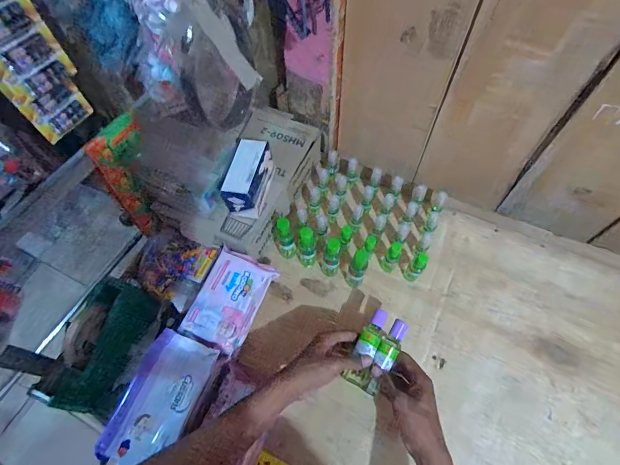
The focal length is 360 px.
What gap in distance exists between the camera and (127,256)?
644 millimetres

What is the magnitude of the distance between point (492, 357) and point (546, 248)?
10.01 inches

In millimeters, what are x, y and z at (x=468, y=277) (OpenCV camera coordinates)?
(297, 84, 683)

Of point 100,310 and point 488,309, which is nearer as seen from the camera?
point 100,310

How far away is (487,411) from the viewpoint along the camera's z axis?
0.577m

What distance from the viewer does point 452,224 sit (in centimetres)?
70.9

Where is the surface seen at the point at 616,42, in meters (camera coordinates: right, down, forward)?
(0.398, -0.247, 0.469)

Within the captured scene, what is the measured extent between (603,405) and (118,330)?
2.543 feet

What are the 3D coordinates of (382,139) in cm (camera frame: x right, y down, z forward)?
(15.6, -20.0, 77.6)

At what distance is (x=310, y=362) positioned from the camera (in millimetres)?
502

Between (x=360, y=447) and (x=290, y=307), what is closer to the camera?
(x=360, y=447)

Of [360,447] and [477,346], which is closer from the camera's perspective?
[360,447]

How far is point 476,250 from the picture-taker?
2.311 ft

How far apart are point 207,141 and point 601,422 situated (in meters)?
0.791

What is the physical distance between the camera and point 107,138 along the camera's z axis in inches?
20.86

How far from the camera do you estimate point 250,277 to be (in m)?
0.617

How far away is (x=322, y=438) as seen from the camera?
0.568 meters

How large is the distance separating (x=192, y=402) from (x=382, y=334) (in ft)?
0.948

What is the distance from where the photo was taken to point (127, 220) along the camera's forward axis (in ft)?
2.044

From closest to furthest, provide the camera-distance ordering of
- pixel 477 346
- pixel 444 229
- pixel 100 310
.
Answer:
pixel 100 310
pixel 477 346
pixel 444 229

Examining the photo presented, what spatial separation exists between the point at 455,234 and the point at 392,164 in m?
0.211

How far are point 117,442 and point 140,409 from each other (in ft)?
0.148

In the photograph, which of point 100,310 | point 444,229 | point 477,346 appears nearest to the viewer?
point 100,310
